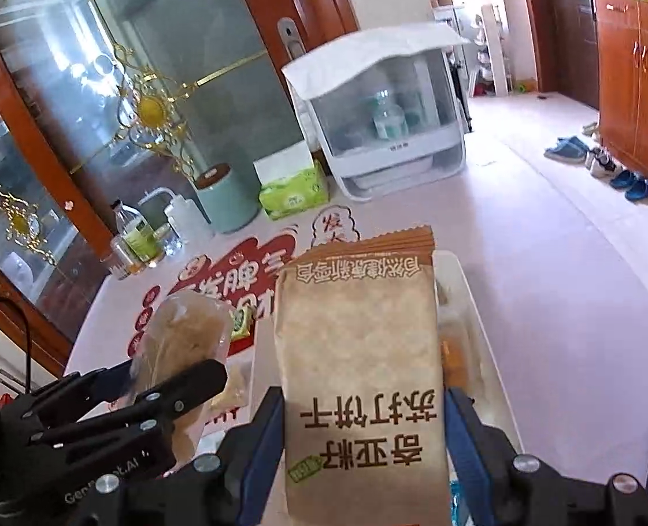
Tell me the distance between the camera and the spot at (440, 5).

Approximately 232.1 centimetres.

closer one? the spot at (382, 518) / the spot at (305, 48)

The spot at (382, 518) is nearer.

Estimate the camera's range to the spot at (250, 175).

Depth: 80.8 centimetres.

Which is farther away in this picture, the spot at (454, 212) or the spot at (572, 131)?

The spot at (572, 131), it's more distant.

